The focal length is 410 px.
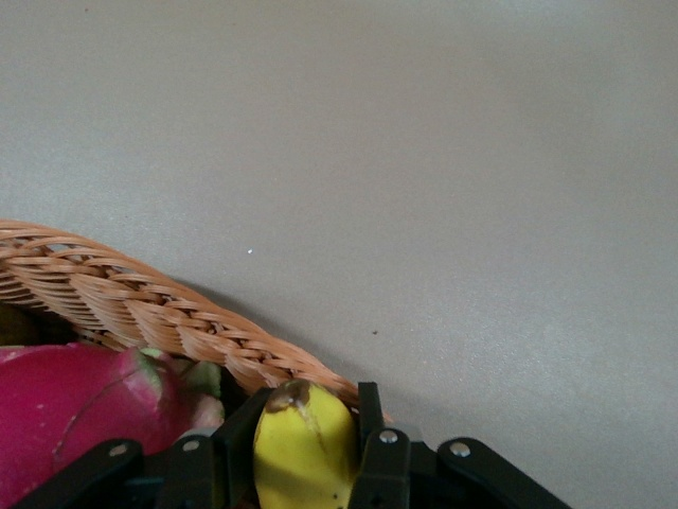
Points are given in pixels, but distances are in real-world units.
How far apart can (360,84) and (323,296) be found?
5.31 inches

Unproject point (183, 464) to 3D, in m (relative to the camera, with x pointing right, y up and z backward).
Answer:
(-0.039, -0.051, -0.099)

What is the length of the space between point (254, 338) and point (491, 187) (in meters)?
0.17

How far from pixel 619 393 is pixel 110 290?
0.26 metres

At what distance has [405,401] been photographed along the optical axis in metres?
0.22

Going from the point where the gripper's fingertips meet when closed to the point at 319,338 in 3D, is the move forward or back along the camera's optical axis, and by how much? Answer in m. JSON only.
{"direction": "forward", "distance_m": 0.064}

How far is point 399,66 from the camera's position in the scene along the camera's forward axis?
0.852ft

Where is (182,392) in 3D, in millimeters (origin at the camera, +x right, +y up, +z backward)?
(-64, -55, -165)

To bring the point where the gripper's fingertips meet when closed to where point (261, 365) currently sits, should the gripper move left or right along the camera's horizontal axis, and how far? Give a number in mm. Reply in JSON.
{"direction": "left", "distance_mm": 22}

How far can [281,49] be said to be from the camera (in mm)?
261

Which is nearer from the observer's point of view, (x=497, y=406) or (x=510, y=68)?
(x=497, y=406)

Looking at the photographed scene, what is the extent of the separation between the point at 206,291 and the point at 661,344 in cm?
25.9

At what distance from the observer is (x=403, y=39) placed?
0.863 ft

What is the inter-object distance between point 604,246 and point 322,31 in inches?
8.62

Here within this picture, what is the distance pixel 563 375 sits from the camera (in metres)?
0.22

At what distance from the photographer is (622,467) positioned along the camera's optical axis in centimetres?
21.6

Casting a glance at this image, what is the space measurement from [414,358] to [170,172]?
0.18 metres

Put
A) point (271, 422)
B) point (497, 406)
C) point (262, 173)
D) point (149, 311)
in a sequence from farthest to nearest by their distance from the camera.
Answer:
point (262, 173) → point (497, 406) → point (149, 311) → point (271, 422)

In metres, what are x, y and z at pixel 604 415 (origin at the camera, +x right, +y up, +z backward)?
(0.143, -0.086, -0.221)

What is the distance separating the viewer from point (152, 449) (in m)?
0.14

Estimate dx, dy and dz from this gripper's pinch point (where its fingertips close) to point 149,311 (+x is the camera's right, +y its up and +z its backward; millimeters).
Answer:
(-68, 37, -3)

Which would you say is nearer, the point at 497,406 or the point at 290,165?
the point at 497,406

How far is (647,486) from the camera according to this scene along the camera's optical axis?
214mm

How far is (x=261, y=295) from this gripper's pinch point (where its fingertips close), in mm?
85

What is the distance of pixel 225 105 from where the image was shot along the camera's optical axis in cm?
25.3

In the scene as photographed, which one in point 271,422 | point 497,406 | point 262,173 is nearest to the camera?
point 271,422

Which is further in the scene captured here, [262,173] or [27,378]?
[262,173]
